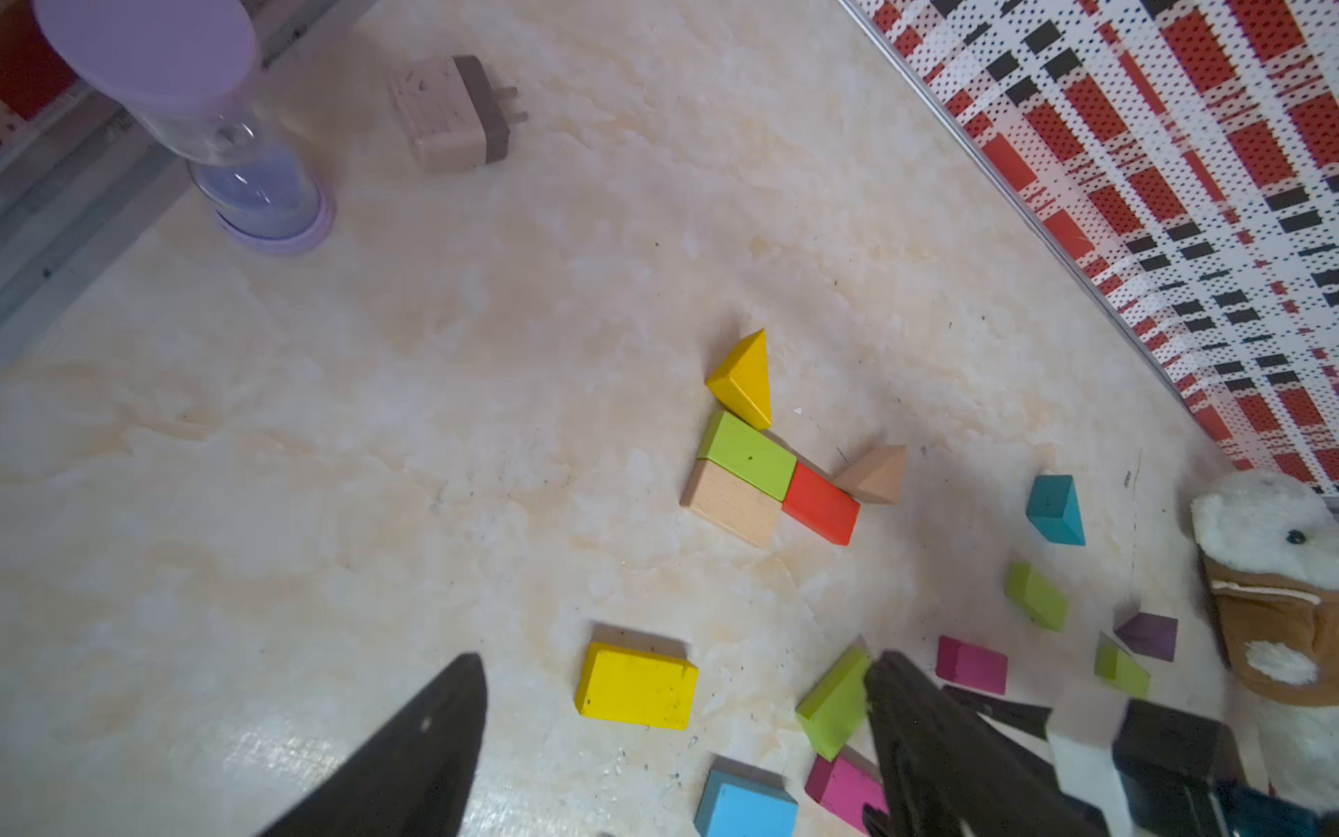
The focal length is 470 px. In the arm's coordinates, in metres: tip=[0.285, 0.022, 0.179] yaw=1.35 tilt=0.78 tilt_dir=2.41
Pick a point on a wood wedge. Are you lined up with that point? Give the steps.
Wood wedge: pixel (874, 475)
Spot straight below the gripper: (536, 575)
Offset right in the picture ≈ 0.210 m
Offset up in the picture ≈ 0.051 m
Picture right, in the arm's axes = (cos(yaw), sin(yaw)) = (cos(1.35), sin(1.35)) = (0.219, 0.976)
Picture up, in the arm's axes = (-sin(yaw), cos(yaw)) = (-0.976, 0.219)
Move = offset right · picture right + offset up · picture up = 0.210 · (0.219, 0.976) + 0.051 · (-0.976, 0.219) = (-0.004, 0.216) m
Target = tip + move = (0.285, 0.022) + (-0.004, 0.216) = (0.281, 0.238) m
Length of the move = √((-0.004)² + 0.216²) = 0.216 m
Lined up (within 0.02 m)? 0.216 ≥ 0.02, so no
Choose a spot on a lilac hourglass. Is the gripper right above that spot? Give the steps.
Lilac hourglass: pixel (218, 139)
Spot straight below the gripper: (536, 575)
Offset right in the picture ≈ -0.120 m
Offset up in the picture ≈ 0.141 m
Picture right, in the arm's axes = (cos(yaw), sin(yaw)) = (cos(1.35), sin(1.35)) = (0.219, 0.976)
Picture up, in the arm's axes = (-sin(yaw), cos(yaw)) = (-0.976, 0.219)
Move = offset right · picture right + offset up · picture up = -0.120 · (0.219, 0.976) + 0.141 · (-0.976, 0.219) = (-0.164, -0.086) m
Target = tip + move = (0.285, 0.022) + (-0.164, -0.086) = (0.121, -0.064) m
Length of the move = √((-0.164)² + (-0.086)²) = 0.185 m
Lined up (within 0.02 m)? 0.185 ≥ 0.02, so no
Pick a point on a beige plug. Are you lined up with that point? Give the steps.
Beige plug: pixel (454, 116)
Spot straight below the gripper: (536, 575)
Offset right in the picture ≈ -0.055 m
Offset up in the picture ≈ 0.205 m
Picture right, in the arm's axes = (cos(yaw), sin(yaw)) = (cos(1.35), sin(1.35)) = (0.219, 0.976)
Picture up, in the arm's axes = (-sin(yaw), cos(yaw)) = (-0.976, 0.219)
Move = offset right · picture right + offset up · picture up = -0.055 · (0.219, 0.976) + 0.205 · (-0.976, 0.219) = (-0.212, -0.009) m
Target = tip + move = (0.285, 0.022) + (-0.212, -0.009) = (0.073, 0.013) m
Length of the move = √((-0.212)² + (-0.009)²) = 0.212 m
Lined up (within 0.02 m)? 0.212 ≥ 0.02, so no
